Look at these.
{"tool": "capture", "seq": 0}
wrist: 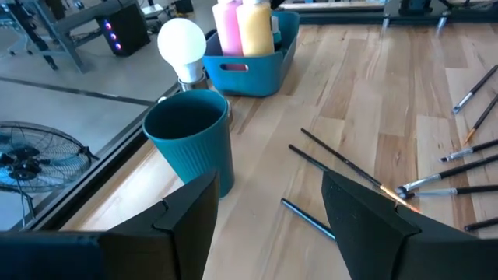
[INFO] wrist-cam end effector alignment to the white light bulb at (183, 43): Left 91 mm and up 64 mm
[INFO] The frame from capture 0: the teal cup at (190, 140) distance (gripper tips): 121 mm
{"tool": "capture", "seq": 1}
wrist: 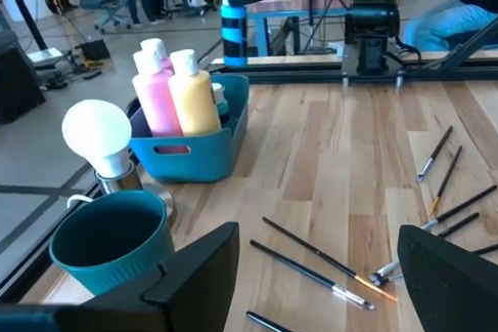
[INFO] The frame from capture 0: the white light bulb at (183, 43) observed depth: 297 mm
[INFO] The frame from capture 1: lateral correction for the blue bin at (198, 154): Left 129 mm
